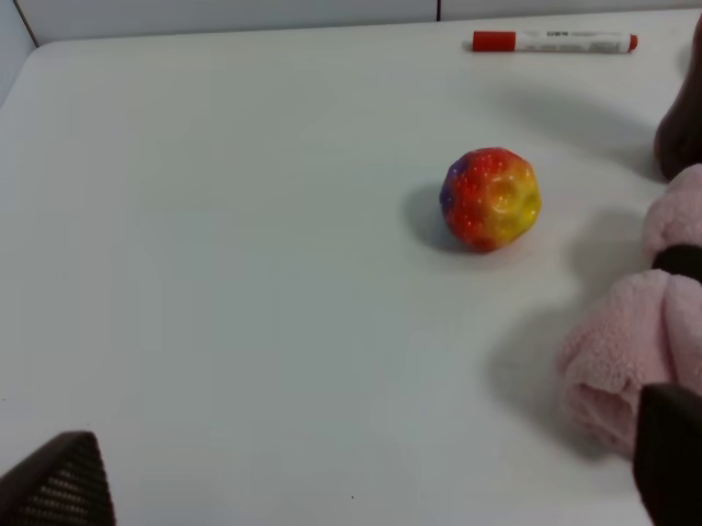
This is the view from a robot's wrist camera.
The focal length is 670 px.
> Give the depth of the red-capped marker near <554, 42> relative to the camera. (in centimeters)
Approximately 61.3 cm.
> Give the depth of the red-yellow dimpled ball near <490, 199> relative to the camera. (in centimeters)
Approximately 42.9 cm.
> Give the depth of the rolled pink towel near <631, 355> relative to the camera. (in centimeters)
Approximately 34.5 cm.
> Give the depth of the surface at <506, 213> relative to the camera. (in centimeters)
Approximately 43.2 cm.
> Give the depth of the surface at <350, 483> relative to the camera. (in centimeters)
Approximately 36.1 cm.
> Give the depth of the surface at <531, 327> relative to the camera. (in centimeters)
Approximately 42.3 cm.
